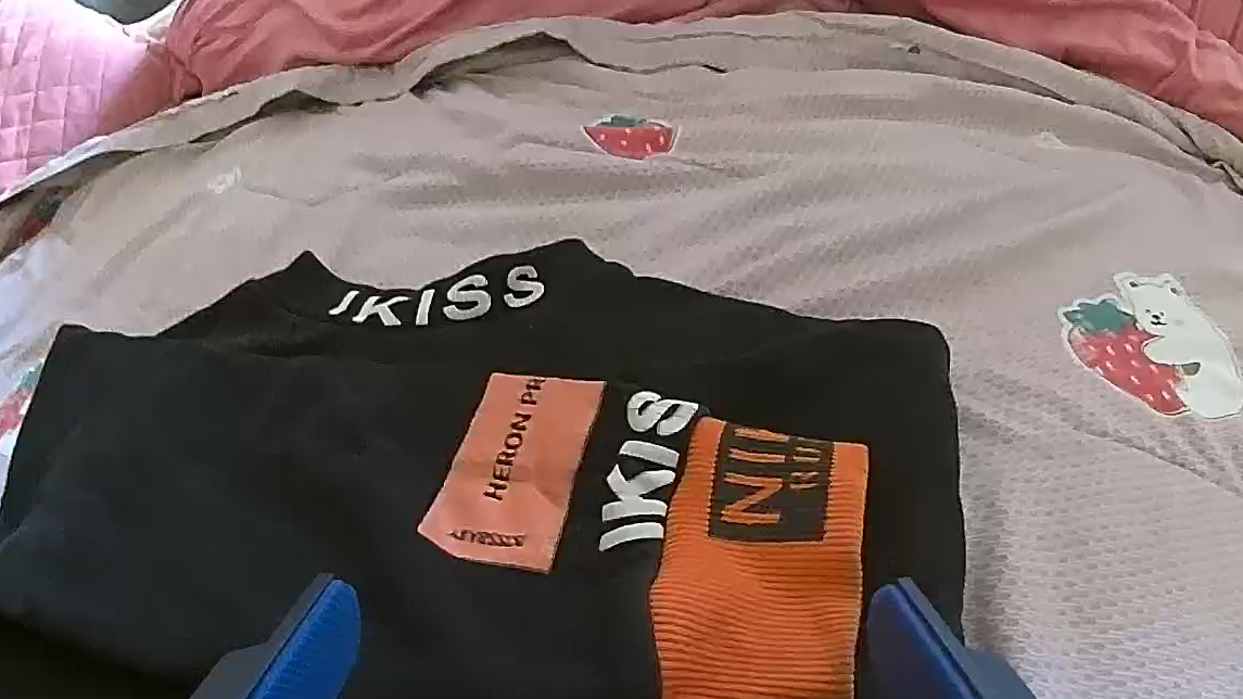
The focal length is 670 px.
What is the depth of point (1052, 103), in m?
0.353
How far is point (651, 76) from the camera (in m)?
0.435
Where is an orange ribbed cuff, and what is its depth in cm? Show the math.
Location: (756, 593)
Edges: (659, 567), (860, 578)
Apparent span = √((860 − 659)² + (578 − 567)²) = 201 px
Physical span ≈ 5.0 cm
Depth = focal length × physical span ÷ apparent span = 670 × 5.0 ÷ 201 = 16.7 cm
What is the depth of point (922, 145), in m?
0.339
